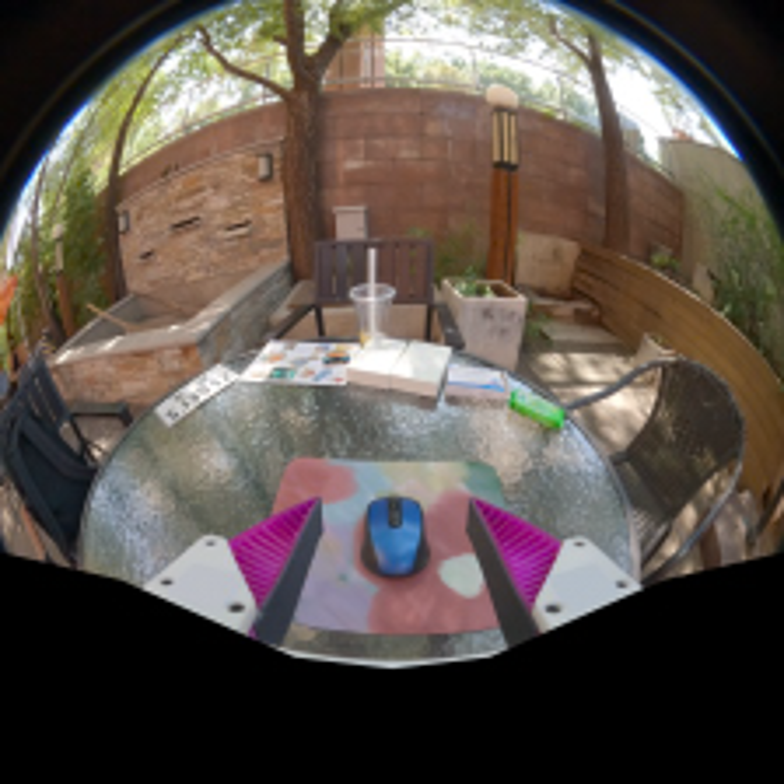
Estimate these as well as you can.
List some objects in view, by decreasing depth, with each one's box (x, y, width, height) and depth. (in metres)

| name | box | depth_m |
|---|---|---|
| stone planter | [514, 231, 67, 70] | 2.995 |
| stone planter | [441, 280, 87, 91] | 1.736 |
| wooden lamp post | [486, 84, 32, 200] | 1.675 |
| brown slatted chair | [266, 238, 200, 112] | 1.138 |
| colorful printed paper | [242, 343, 118, 42] | 0.571 |
| clear plastic cup | [350, 284, 46, 62] | 0.545 |
| green plastic object | [508, 388, 56, 42] | 0.443 |
| blue computer mouse | [360, 497, 70, 81] | 0.257 |
| colorful mouse pad | [273, 458, 231, 176] | 0.233 |

